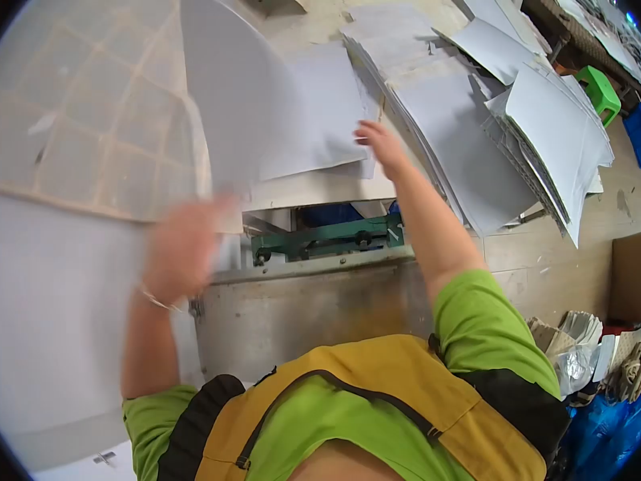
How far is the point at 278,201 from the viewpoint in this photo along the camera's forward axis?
0.596 metres

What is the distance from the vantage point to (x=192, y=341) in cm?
57.4

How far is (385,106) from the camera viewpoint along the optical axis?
0.554 m

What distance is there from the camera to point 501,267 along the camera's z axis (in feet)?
3.407

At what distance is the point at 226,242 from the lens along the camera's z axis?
31.23 inches

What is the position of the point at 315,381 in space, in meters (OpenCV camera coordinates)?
(-0.007, 0.168, 0.260)

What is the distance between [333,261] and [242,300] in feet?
0.744

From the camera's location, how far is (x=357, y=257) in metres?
0.487

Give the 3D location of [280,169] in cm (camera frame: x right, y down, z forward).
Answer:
(-10.1, -17.6, 59.1)

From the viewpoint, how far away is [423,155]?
1.677ft

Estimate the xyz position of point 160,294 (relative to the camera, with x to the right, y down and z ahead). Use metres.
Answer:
(-0.169, 0.058, 0.218)

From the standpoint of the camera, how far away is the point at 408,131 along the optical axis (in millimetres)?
532

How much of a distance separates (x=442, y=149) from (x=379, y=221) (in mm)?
278

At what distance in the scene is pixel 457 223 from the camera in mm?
324
